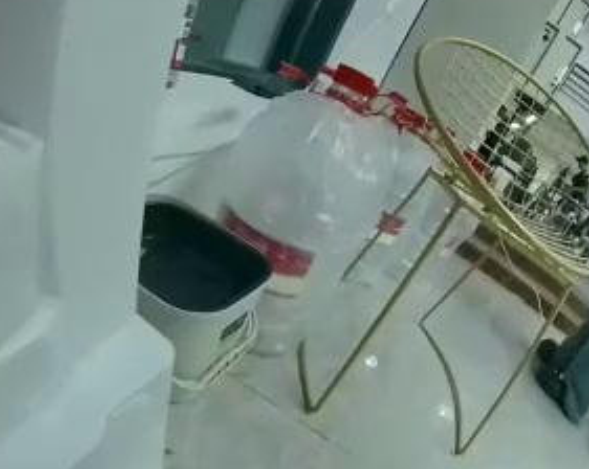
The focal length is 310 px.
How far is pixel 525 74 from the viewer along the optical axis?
2.165 feet

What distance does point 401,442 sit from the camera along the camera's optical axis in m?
0.516

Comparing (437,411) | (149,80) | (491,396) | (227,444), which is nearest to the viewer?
(149,80)

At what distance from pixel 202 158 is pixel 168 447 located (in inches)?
19.83

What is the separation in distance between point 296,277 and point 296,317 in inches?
3.98

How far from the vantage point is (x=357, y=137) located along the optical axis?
46.3cm

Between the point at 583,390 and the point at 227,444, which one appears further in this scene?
the point at 583,390

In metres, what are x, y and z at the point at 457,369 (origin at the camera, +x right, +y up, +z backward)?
(0.493, -0.384, -0.809)

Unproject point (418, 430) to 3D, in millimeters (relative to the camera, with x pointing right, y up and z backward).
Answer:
(269, -412, -559)

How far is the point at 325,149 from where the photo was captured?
46.2 cm

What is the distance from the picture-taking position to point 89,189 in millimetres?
59

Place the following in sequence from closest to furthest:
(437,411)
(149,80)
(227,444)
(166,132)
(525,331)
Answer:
(149,80), (227,444), (166,132), (437,411), (525,331)

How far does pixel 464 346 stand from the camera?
937 mm

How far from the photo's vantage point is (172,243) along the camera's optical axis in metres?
0.539

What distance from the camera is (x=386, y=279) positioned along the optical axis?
1.122 meters

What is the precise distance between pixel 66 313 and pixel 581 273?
0.599 meters

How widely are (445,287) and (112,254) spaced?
4.690ft

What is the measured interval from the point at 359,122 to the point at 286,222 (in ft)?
0.605

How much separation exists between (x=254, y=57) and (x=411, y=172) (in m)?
0.898

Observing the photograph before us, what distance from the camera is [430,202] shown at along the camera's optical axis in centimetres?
100.9

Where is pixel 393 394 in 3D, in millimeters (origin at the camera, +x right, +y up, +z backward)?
(226, -358, -632)

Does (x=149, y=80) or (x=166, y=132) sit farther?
(x=166, y=132)

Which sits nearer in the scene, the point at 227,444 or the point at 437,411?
the point at 227,444
